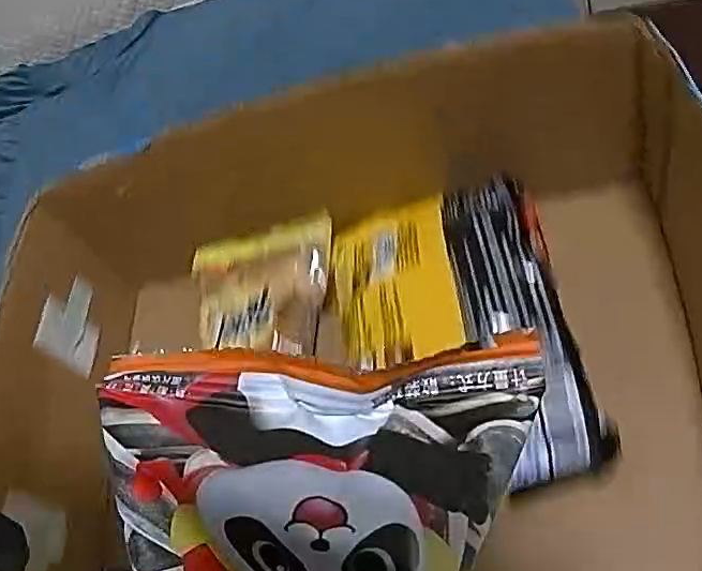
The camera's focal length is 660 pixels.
- the surface at (169, 223) camera depth: 34.9 centimeters
- the surface at (314, 267) depth (from camera): 32.1 centimeters
- depth at the surface at (11, 544): 15.0 centimeters
- nearer the camera, the surface at (551, 566) or the surface at (414, 479): the surface at (414, 479)
- farther from lens, the surface at (412, 192) or the surface at (275, 472): the surface at (412, 192)
